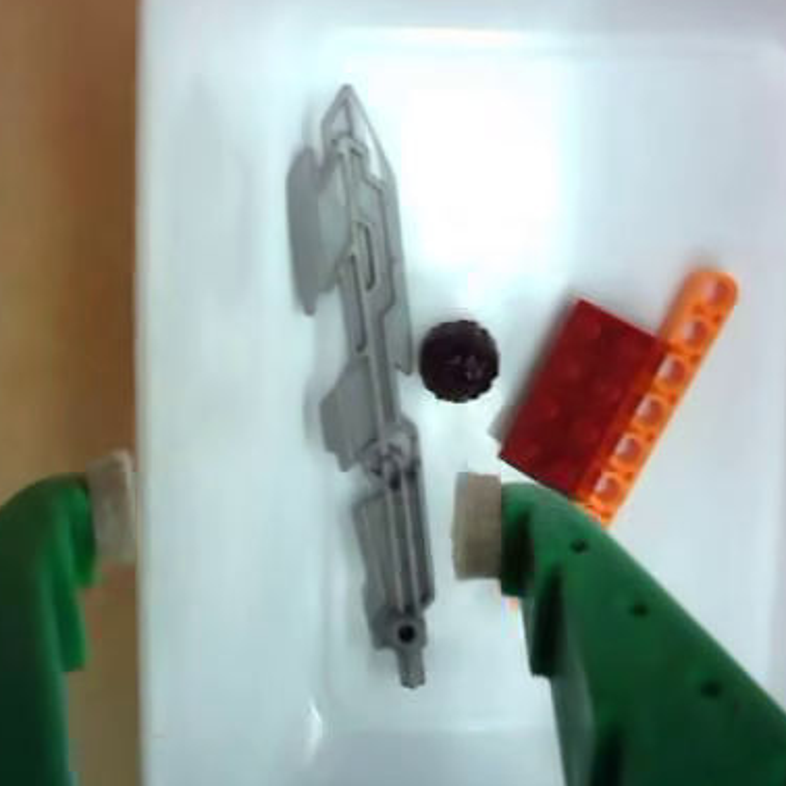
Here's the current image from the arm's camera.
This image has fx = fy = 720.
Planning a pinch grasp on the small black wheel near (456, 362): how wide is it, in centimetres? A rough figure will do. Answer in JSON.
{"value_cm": 2}

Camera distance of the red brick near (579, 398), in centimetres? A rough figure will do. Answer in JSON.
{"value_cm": 20}

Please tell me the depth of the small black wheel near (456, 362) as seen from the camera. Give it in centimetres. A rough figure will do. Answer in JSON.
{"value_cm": 19}

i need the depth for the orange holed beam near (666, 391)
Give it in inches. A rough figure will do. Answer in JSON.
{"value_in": 8}

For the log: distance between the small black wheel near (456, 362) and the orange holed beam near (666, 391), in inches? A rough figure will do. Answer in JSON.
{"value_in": 2}

